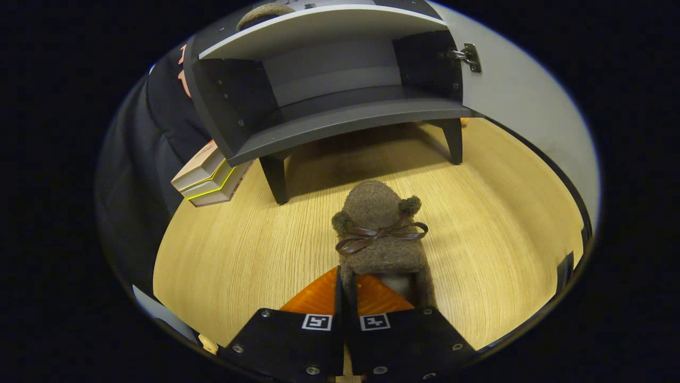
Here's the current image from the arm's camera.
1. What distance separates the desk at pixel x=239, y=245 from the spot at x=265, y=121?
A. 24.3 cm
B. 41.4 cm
A
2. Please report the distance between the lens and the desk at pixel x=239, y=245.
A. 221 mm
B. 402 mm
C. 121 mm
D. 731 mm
A
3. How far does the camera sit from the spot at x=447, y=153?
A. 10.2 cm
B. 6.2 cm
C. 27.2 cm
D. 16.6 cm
C
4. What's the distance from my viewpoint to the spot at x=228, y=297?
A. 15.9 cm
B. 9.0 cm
A
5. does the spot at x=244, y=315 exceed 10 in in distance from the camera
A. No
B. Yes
A
